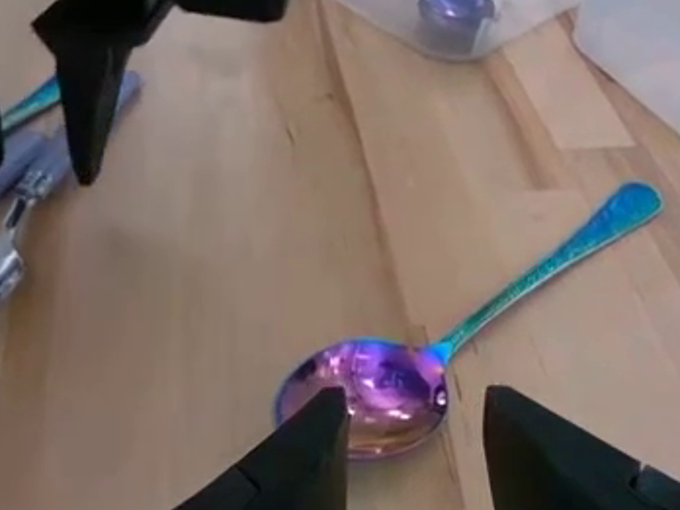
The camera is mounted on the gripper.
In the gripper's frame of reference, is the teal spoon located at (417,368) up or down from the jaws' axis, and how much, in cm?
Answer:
In gripper coordinates, the vertical correction needed to align with the teal spoon located at (417,368) is 3.7 cm down.
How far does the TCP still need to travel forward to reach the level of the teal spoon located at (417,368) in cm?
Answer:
The teal spoon located at (417,368) lies ahead of the gripper tips, along the gripper axis, by 8.9 cm.
